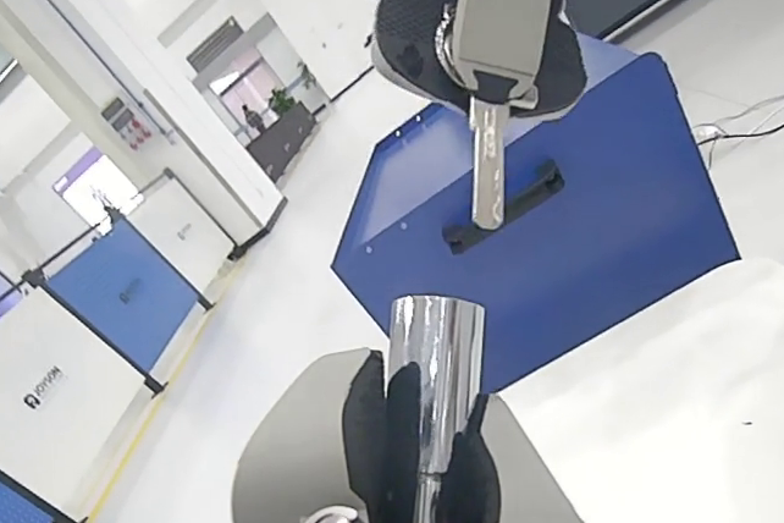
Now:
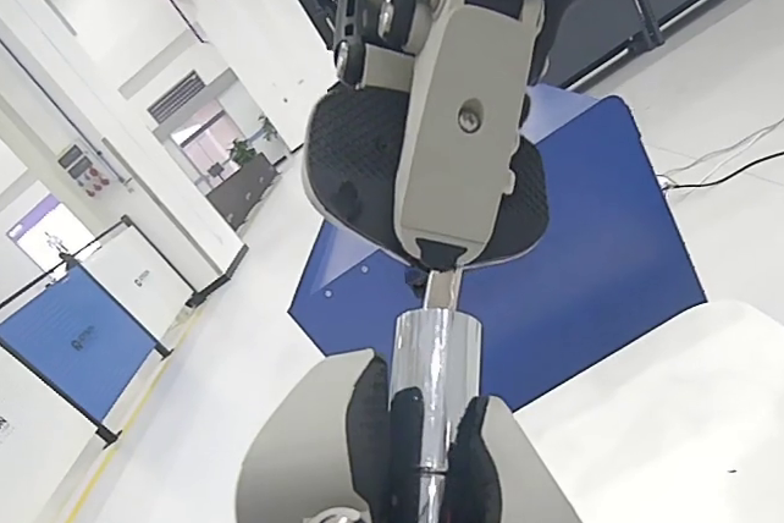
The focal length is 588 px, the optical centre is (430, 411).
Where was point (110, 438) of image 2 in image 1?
[157, 388]
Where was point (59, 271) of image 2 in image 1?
[104, 225]
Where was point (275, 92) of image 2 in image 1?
[313, 37]
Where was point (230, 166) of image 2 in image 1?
[268, 116]
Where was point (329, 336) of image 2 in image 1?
[370, 291]
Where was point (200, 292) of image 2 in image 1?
[241, 245]
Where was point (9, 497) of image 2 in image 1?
[64, 444]
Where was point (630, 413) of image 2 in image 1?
[654, 369]
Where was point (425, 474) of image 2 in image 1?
moved
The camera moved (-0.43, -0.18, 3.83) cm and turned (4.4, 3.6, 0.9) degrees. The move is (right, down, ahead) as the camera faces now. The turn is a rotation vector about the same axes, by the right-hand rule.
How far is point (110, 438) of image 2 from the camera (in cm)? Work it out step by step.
In image 1: (157, 388)
Lens distortion: small
Without the rotation = (157, 388) rotated by (-4.4, -3.6, -0.9) degrees = (111, 438)
Disparity in x = 111 - 110 = 1 px, too small to triangulate
Depth by eye ≈ 428.5 cm
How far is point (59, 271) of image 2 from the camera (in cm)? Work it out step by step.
In image 1: (104, 225)
Lens distortion: too large to triangulate
Depth by eye ≈ 475.0 cm
